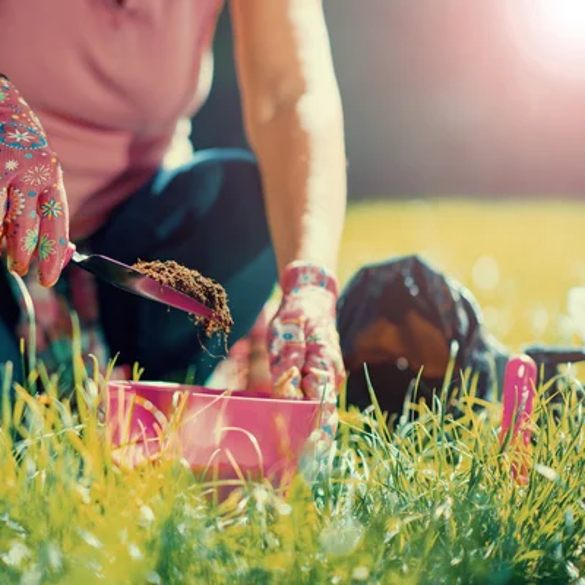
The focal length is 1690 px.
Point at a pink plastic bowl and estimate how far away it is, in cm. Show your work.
Position in the image: (209, 429)
Opposite edges: (104, 414), (306, 440)
Apparent span = sqrt((306 - 104)^2 + (440 - 414)^2) = 204 px
Real span ≈ 17.1 cm
Depth = focal length * real span / apparent span = 1690 * 17.1 / 204 = 141.7 cm
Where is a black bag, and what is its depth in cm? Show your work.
Position in the image: (413, 335)
Opposite edges: (338, 303), (502, 372)
Apparent span = sqrt((502 - 338)^2 + (372 - 303)^2) = 178 px
Real span ≈ 20.2 cm
Depth = focal length * real span / apparent span = 1690 * 20.2 / 178 = 191.8 cm
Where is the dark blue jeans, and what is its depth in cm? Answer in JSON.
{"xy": [130, 325], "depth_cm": 181.6}
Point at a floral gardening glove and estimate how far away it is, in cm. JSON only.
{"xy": [6, 179], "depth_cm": 147.9}
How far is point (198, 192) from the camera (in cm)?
185.7
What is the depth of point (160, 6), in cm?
183.0
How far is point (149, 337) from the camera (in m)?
1.808
